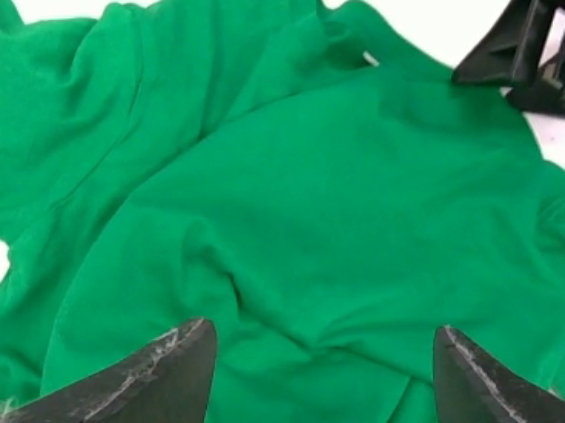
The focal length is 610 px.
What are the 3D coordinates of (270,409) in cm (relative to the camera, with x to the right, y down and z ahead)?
(-0.6, 10.2, 30.3)

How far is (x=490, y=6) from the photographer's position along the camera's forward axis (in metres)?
0.52

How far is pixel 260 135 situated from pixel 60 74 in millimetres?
109

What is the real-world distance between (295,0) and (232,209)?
6.91 inches

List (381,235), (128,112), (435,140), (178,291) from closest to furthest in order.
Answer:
(178,291) < (128,112) < (381,235) < (435,140)

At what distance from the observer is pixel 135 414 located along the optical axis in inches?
3.83

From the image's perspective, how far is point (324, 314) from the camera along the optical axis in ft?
1.12

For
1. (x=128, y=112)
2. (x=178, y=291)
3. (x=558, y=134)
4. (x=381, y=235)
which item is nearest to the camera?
(x=178, y=291)

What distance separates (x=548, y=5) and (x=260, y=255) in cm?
23.3

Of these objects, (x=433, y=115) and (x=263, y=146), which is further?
(x=433, y=115)

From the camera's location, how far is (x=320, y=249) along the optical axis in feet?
1.16

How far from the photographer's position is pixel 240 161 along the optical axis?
0.35 metres

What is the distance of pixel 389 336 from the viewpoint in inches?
13.59

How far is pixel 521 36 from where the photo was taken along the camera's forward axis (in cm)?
37.5

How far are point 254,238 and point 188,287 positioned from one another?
0.146 feet

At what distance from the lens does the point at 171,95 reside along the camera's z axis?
361 millimetres

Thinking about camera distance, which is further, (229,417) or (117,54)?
(117,54)

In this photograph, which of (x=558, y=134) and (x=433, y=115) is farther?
(x=558, y=134)

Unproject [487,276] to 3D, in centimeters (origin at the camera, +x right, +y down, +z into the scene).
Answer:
(13.1, 4.1, 37.3)

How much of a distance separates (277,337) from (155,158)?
0.12 meters

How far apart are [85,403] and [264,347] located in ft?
0.82

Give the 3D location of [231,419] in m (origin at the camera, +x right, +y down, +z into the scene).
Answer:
(-0.025, 0.102, 0.292)

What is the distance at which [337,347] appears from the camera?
0.34m
